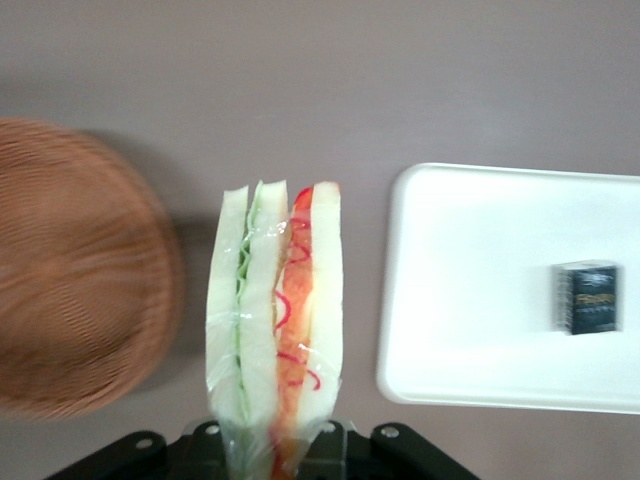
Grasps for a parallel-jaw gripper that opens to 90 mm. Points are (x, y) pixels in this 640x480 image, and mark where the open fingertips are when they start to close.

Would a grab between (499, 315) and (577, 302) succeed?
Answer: No

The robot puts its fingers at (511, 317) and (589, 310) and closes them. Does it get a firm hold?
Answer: No

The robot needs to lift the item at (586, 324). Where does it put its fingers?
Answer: [[540, 270], [622, 260]]

